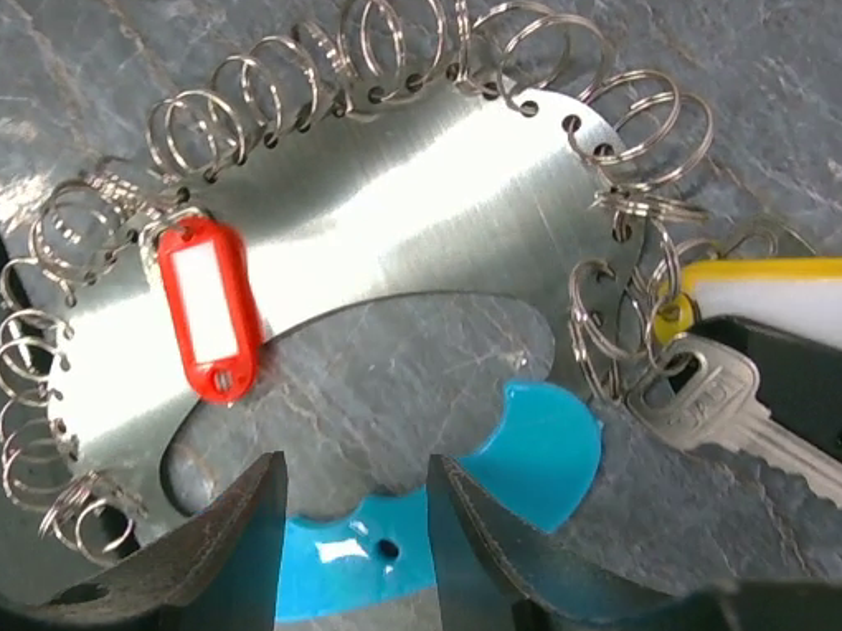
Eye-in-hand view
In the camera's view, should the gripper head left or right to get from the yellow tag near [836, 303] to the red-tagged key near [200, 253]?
Left
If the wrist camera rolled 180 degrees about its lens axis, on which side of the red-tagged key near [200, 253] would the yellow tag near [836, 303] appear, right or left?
Left
